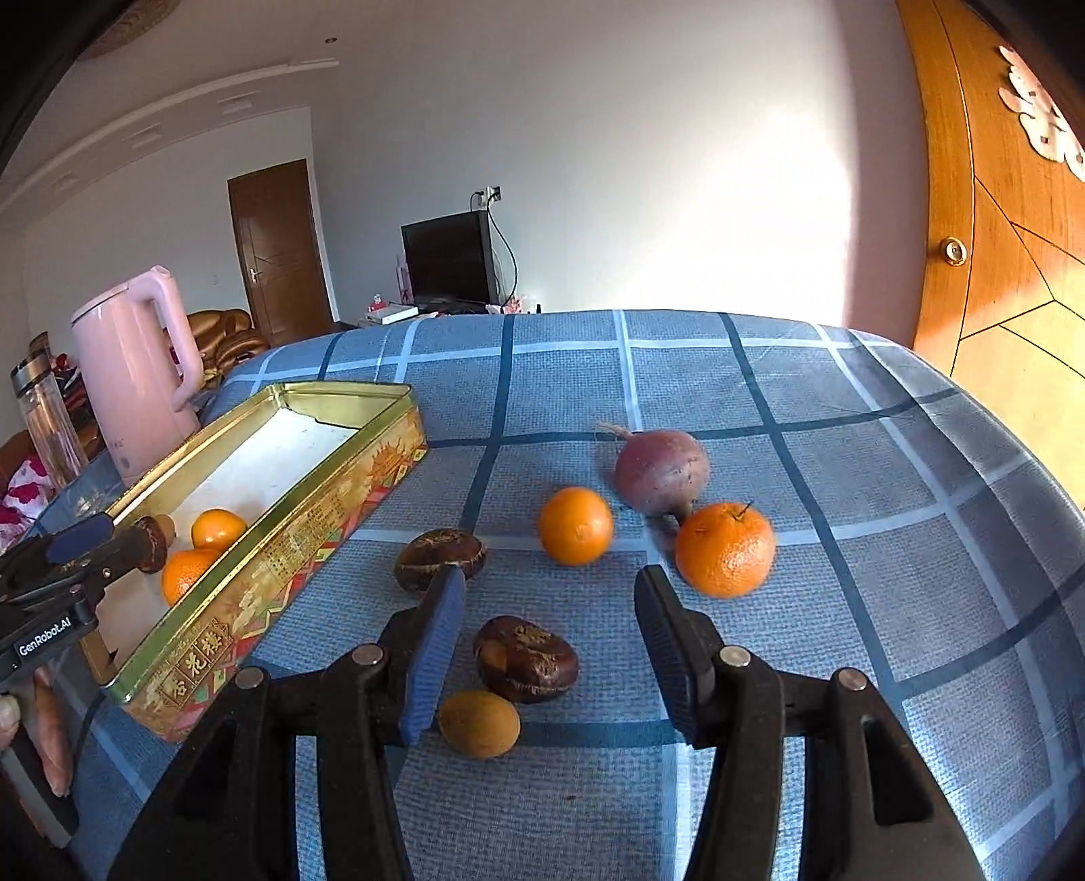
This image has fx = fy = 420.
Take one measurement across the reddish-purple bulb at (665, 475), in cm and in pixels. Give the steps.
True size ≈ 5.1 cm
Edges: (614, 471), (709, 479)
Size in pixels = sqrt((709 - 614)^2 + (479 - 471)^2) = 95 px
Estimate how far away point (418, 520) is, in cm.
24.2
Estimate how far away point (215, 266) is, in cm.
272.7
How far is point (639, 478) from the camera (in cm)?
21.0
